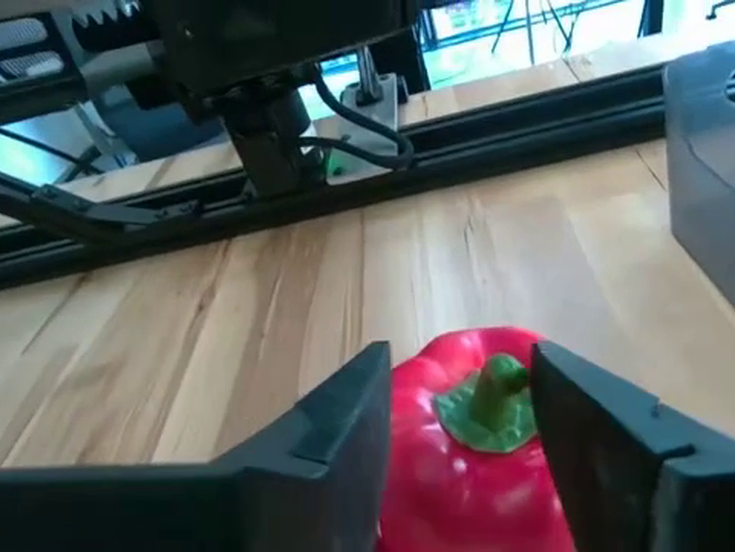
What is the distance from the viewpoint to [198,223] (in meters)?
0.372

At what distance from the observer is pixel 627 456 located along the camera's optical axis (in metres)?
0.063

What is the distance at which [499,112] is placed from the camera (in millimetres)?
362

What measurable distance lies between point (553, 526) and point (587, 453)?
0.036m

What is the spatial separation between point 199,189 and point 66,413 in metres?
0.192

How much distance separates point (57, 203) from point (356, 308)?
240mm

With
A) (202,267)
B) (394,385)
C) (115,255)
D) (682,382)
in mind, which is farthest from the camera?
(115,255)

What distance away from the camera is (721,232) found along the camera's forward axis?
19.2cm

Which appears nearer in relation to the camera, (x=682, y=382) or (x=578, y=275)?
(x=682, y=382)

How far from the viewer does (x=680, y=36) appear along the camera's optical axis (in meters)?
0.411

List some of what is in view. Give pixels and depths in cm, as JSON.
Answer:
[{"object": "red bell pepper", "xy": [478, 437], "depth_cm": 11.2}]

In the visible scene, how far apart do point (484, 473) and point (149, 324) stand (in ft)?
0.892

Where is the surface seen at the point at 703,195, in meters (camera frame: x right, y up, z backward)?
(0.145, 0.035, -0.198)

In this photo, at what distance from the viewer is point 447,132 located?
1.203 ft

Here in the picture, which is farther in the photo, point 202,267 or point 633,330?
point 202,267

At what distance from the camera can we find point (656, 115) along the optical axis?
303 mm

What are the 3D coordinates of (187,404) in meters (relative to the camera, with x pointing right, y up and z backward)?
(-0.090, -0.065, -0.262)

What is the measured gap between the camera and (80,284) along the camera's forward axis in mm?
394
